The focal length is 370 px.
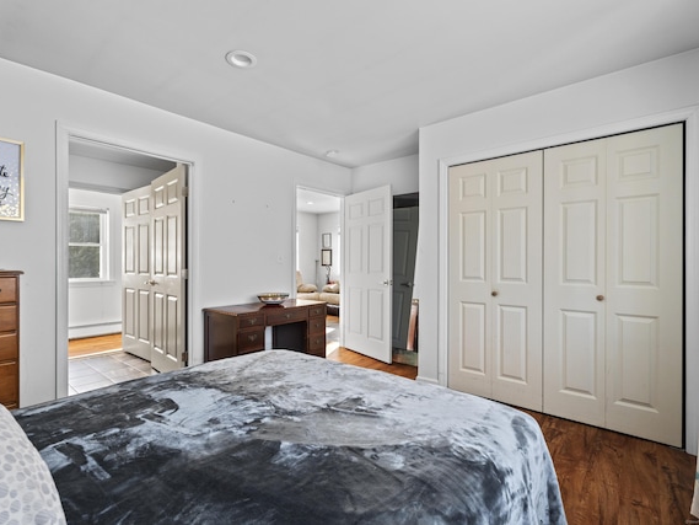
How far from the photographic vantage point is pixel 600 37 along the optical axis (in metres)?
2.16

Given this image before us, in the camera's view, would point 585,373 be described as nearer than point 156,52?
No

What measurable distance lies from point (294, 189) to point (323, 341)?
1.71 metres

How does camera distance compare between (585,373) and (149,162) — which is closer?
(585,373)

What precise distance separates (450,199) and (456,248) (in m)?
0.45

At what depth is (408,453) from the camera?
95 centimetres

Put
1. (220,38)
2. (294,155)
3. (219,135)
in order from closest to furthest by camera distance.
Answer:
(220,38)
(219,135)
(294,155)

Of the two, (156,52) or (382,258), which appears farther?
(382,258)

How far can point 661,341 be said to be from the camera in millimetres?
2430

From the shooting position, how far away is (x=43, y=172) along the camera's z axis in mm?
2401

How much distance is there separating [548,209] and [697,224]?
32.3 inches

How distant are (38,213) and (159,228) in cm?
135

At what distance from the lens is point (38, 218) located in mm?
2382

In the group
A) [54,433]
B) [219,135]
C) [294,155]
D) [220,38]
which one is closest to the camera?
[54,433]

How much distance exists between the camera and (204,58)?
2274 millimetres

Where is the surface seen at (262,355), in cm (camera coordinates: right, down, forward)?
(-45, 48, 186)

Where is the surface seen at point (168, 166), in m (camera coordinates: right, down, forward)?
(-2.42, -1.28, 4.83)

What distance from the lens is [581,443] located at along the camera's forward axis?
2454 mm

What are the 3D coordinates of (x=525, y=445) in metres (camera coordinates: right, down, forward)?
(0.52, 0.54, 1.11)

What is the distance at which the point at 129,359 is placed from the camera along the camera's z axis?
4.24 m

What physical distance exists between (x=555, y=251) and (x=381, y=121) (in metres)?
1.80

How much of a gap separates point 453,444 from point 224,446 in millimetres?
612

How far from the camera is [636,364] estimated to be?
252 cm
